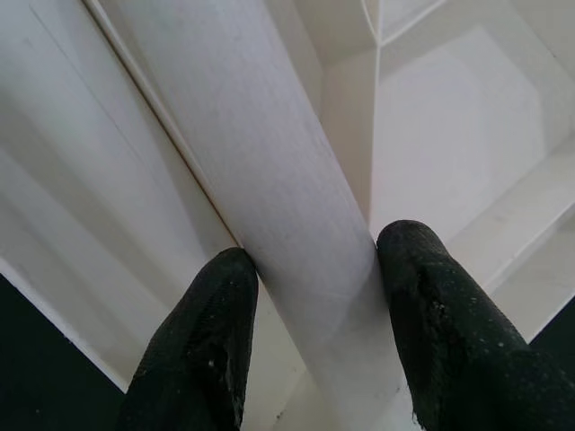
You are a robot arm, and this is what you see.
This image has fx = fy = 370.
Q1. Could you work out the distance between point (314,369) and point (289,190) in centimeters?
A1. Around 5.3 cm

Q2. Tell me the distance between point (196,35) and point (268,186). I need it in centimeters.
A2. Around 3.4 cm

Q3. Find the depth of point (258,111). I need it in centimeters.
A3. Around 7.7 cm

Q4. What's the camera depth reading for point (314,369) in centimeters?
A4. Around 10.2 cm

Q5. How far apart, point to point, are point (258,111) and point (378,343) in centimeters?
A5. Around 6.5 cm

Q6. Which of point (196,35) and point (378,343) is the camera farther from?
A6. Point (378,343)

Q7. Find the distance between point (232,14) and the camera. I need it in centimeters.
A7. Around 7.4 cm

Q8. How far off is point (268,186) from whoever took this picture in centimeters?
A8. Around 8.1 cm

